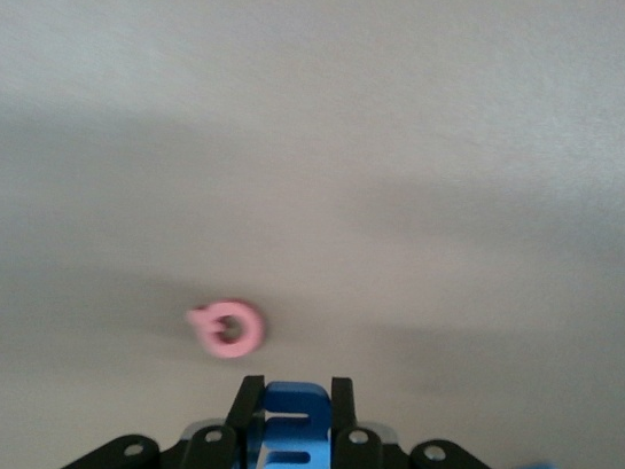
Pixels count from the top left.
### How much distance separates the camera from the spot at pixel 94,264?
about 240 millimetres

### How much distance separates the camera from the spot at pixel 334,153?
about 222 millimetres

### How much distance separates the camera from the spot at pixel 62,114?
about 223 millimetres

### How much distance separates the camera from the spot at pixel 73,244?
about 238 millimetres

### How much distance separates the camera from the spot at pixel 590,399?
about 248 millimetres

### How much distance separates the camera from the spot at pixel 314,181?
about 226 millimetres

